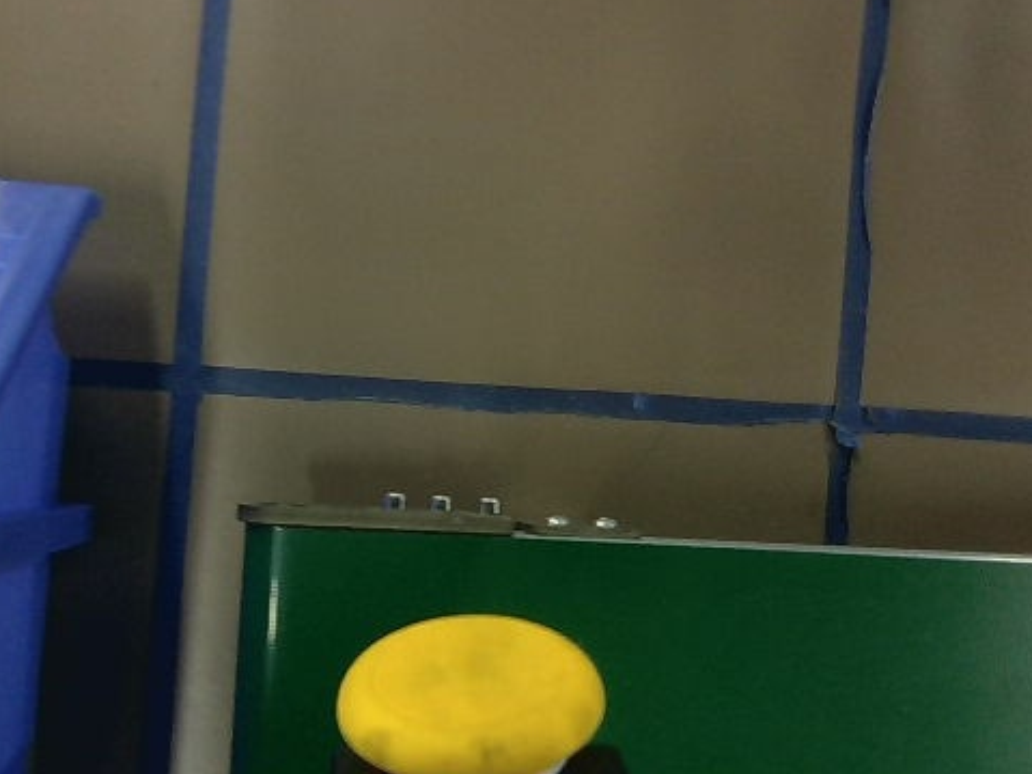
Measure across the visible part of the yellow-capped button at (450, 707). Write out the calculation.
True size: about 4.1 cm
Edge pixels: (337, 707), (604, 707)
Size in pixels = 604 - 337 = 267 px
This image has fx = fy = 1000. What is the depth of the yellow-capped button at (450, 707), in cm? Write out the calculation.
Distance = focal length * true size / size in pixels = 1000 * 4.1 / 267 = 15.4 cm
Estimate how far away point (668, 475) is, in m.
0.369
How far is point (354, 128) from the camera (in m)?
0.365
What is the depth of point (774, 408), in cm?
37.1
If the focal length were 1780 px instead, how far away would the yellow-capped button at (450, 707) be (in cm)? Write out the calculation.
Distance = focal length * true size / size in pixels = 1780 * 4.1 / 267 = 27.3 cm
